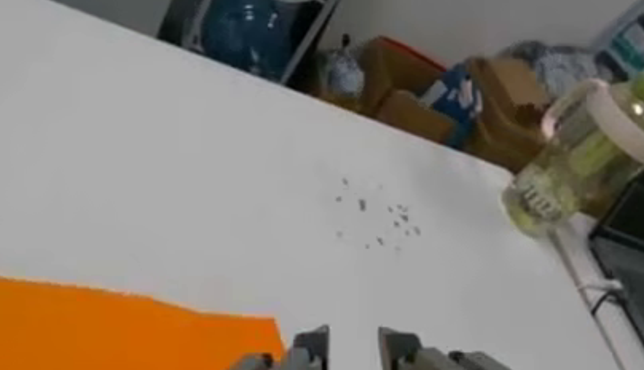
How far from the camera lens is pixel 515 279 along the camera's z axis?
1.939 ft

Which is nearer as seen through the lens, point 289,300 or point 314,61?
point 289,300

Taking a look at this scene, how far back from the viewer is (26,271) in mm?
304

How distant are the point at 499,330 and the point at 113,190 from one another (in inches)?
15.00

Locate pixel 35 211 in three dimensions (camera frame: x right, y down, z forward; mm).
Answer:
(-180, 17, 333)

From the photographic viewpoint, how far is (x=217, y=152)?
1.505ft

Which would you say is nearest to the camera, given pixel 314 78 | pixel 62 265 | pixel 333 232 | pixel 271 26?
pixel 62 265

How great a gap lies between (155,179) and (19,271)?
12.3cm

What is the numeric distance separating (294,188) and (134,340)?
21.4cm

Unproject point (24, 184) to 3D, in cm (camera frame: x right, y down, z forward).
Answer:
(-19.1, 0.0, 34.0)

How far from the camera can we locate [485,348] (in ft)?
1.58

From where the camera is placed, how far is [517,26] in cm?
219.6

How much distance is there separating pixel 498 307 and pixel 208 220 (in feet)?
1.05

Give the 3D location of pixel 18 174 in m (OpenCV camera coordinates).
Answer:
(-0.196, -0.006, 0.344)

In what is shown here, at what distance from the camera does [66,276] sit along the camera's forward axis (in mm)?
315

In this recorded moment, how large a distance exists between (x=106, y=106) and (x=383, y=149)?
31.2 centimetres

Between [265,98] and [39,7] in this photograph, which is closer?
[39,7]

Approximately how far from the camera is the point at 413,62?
2.17m

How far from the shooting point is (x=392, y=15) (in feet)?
6.79

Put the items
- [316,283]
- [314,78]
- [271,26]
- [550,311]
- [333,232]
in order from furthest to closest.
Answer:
[314,78], [271,26], [550,311], [333,232], [316,283]

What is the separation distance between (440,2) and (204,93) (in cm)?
177.4

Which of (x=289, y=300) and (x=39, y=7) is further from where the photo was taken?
(x=39, y=7)

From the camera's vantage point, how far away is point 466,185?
0.67 metres
